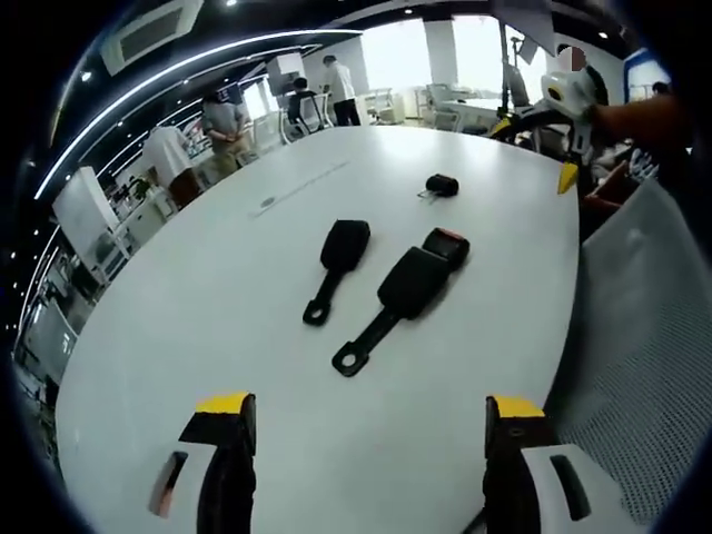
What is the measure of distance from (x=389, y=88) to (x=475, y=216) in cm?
455.2

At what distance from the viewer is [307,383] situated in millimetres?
218

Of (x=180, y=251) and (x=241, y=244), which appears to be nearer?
(x=241, y=244)

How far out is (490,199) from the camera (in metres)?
0.367

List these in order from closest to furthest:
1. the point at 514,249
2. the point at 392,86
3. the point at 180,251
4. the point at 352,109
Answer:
the point at 514,249, the point at 180,251, the point at 352,109, the point at 392,86

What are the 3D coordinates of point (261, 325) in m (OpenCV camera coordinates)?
(-0.130, 0.054, 0.275)

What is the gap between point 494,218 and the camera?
330 mm

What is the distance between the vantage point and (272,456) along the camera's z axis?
0.169 meters

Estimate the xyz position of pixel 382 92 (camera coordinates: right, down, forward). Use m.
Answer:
(0.325, -3.497, 3.279)

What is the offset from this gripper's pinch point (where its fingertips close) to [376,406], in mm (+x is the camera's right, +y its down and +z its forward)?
(8, 54, 77)

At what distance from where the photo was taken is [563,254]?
257 millimetres

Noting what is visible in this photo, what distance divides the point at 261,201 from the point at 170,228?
46.9 cm

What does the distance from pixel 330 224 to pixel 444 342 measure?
10.58 inches

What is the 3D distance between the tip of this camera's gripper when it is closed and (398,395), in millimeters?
96

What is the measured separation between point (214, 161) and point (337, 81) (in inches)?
77.16

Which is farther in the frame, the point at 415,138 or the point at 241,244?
the point at 415,138

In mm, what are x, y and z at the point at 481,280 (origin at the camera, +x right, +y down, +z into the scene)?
(141, -3, 260)

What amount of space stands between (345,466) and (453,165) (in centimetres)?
59.3

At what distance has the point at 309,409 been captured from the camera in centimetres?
19.9

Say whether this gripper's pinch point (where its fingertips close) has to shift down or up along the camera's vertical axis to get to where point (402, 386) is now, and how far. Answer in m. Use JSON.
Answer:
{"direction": "down", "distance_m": 0.037}

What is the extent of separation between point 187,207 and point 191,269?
22.76 inches

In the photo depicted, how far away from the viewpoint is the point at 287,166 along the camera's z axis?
69.4cm

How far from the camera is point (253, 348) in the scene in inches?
10.01

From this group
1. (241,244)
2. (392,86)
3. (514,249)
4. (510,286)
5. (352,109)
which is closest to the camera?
(510,286)

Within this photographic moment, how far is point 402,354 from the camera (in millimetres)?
222

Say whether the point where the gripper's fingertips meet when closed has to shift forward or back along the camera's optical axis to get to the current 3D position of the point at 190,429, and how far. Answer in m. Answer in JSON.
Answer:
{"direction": "back", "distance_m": 0.058}

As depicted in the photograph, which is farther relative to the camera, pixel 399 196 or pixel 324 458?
pixel 399 196
